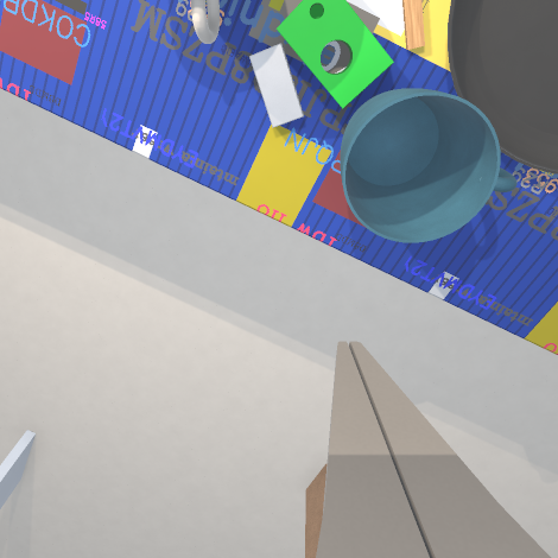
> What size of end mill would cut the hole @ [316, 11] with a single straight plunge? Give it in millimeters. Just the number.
11
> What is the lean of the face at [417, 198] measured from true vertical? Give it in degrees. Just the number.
5
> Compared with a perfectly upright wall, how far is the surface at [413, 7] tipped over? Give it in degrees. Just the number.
90
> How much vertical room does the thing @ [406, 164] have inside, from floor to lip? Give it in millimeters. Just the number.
125
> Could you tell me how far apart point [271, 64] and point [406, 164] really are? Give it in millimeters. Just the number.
149
